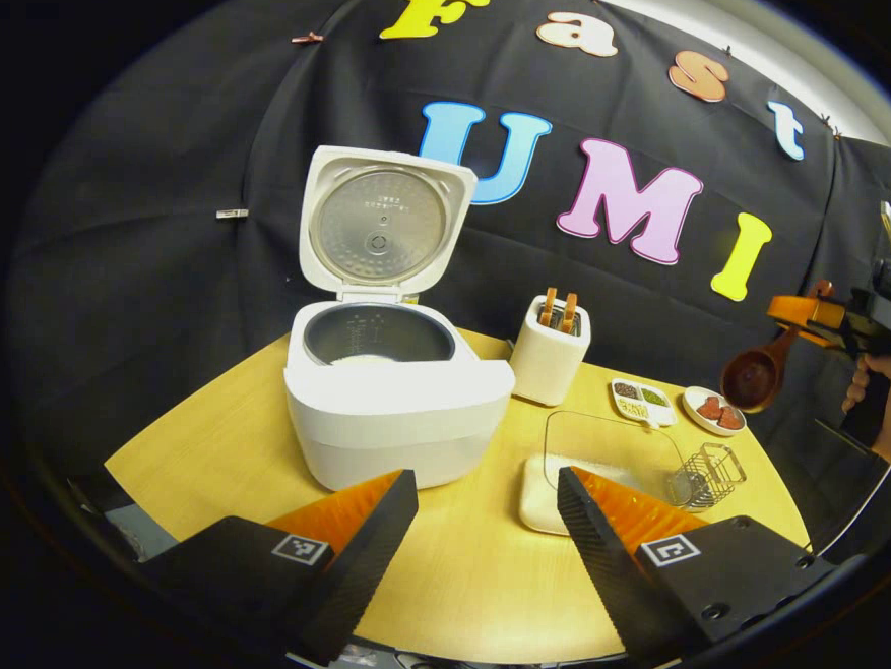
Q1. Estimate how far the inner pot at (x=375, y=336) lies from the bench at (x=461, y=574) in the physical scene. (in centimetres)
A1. 41.8 cm

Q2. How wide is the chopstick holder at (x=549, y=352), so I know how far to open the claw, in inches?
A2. 4.9 in

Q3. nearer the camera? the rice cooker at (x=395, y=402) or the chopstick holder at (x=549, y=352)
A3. the rice cooker

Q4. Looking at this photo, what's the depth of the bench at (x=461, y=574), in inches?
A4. 9.8 in

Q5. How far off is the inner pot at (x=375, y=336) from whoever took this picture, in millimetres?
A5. 514 mm

